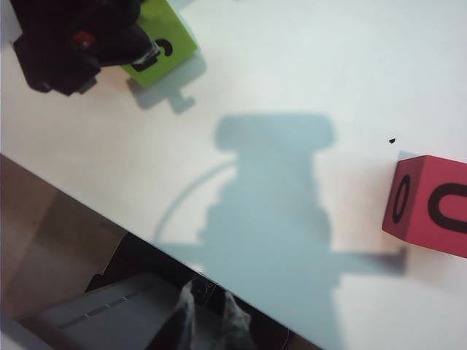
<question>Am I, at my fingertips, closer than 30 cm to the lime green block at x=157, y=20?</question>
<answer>yes</answer>
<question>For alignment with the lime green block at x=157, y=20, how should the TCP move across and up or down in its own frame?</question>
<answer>It's 4.6 cm left and 5.4 cm up.</answer>
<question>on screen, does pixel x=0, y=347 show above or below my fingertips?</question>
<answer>Pixel x=0, y=347 appears below the fingertips in the camera image.</answer>
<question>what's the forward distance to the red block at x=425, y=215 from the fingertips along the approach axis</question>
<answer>8.4 cm more.</answer>
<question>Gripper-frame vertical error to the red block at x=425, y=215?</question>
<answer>You'd move 3.3 cm down.</answer>
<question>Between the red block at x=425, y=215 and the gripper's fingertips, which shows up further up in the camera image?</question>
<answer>In the camera image, the red block at x=425, y=215 appears further up.</answer>
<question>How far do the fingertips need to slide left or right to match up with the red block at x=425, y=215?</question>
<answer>It's 11.0 cm right.</answer>
